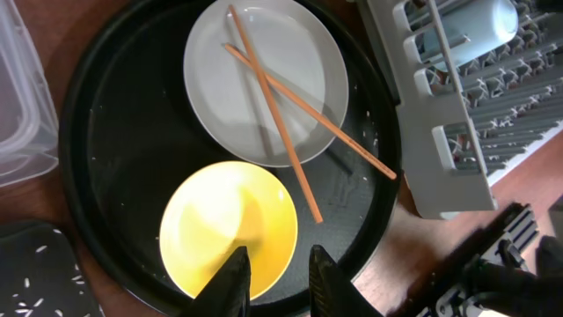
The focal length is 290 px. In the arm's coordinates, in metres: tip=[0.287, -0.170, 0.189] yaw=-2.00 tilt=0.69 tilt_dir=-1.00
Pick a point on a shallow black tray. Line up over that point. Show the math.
Shallow black tray: at (137, 143)
Where the gripper would land: (196, 214)
Gap right in the picture ~ -0.055 m
Gap up in the picture ~ 0.064 m
Picture right, in the arm's axes = (cos(yaw), sin(yaw)) = (cos(-2.00), sin(-2.00)) = (-0.416, -0.909)
Picture up, in the arm's axes = (-sin(yaw), cos(yaw)) = (0.909, -0.416)
Move = gap right * picture right + gap up * picture up = -0.055 * (-0.416, -0.909) + 0.064 * (0.909, -0.416) = (0.081, 0.023) m
New position = tip + move = (0.287, -0.170) + (0.081, 0.023) = (0.368, -0.147) m
Distance to move = sqrt(0.081**2 + 0.023**2) = 0.084 m
Lined up before moving (within 0.02 m)? 0.084 >= 0.02, so no
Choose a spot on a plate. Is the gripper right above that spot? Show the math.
Plate: at (296, 48)
Where the gripper would land: (196, 214)
Gap right in the picture ~ 0.104 m
Gap up in the picture ~ 0.187 m
Picture right, in the arm's axes = (cos(yaw), sin(yaw)) = (cos(-2.00), sin(-2.00)) = (-0.416, -0.909)
Picture up, in the arm's axes = (-sin(yaw), cos(yaw)) = (0.909, -0.416)
Move = gap right * picture right + gap up * picture up = 0.104 * (-0.416, -0.909) + 0.187 * (0.909, -0.416) = (0.127, -0.172) m
New position = tip + move = (0.287, -0.170) + (0.127, -0.172) = (0.414, -0.342) m
Distance to move = sqrt(0.127**2 + (-0.172)**2) = 0.214 m
Lined up (within 0.02 m)? 0.214 >= 0.02, so no
